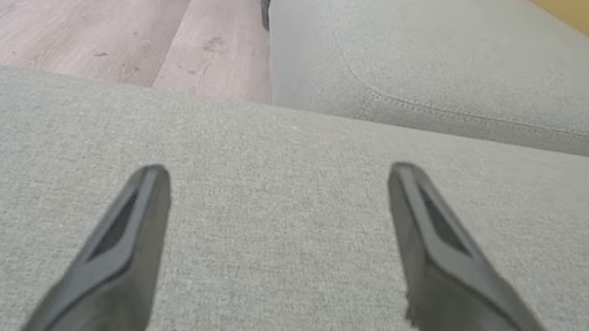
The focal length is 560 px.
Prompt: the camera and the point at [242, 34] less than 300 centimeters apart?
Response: Yes

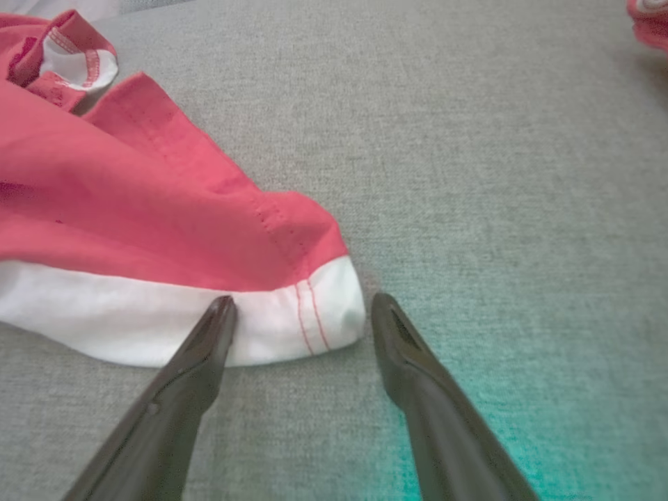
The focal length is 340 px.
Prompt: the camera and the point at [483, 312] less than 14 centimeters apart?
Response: Yes

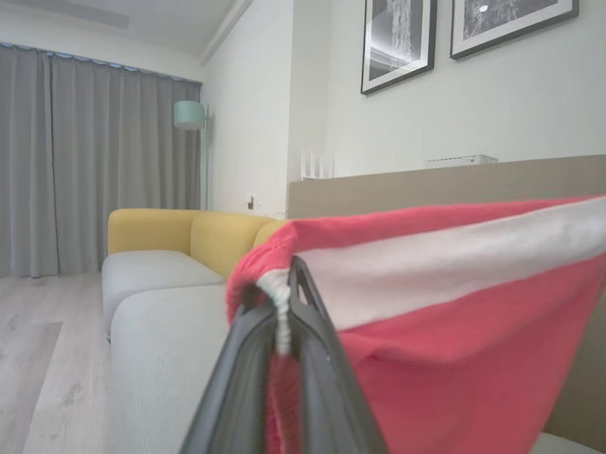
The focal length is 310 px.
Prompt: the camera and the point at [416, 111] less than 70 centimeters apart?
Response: No

